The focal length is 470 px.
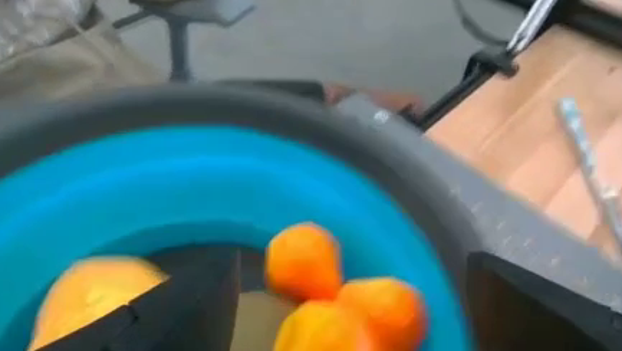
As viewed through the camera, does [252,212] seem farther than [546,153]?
No

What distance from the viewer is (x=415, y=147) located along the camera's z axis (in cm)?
28.9

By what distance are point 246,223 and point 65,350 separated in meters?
0.133

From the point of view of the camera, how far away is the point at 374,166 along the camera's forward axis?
0.571 feet

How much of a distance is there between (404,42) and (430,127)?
1.796m

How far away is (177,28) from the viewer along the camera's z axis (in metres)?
0.968

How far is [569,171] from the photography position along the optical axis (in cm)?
49.3

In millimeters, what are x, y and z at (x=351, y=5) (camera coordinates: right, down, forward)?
(212, -891, 2453)

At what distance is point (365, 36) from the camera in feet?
7.364

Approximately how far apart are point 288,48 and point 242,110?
2.059 metres

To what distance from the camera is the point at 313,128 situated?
0.183m

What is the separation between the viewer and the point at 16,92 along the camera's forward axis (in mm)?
600

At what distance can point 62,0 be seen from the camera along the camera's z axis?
2.221ft

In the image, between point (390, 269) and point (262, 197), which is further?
point (262, 197)

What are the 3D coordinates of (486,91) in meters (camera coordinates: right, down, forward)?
(0.222, -0.106, 0.586)

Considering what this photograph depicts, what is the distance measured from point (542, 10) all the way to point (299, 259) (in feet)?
2.067

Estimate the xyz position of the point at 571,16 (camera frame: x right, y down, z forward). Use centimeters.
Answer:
(38.7, -23.6, 68.7)

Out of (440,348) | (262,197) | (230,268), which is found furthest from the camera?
(262,197)

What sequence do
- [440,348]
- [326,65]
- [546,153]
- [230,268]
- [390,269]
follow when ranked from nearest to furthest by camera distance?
1. [230,268]
2. [440,348]
3. [390,269]
4. [546,153]
5. [326,65]

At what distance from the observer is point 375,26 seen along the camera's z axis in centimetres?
230.9

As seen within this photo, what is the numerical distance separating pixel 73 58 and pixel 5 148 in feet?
1.739

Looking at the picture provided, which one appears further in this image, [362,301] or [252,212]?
[252,212]

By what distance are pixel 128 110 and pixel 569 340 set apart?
167mm
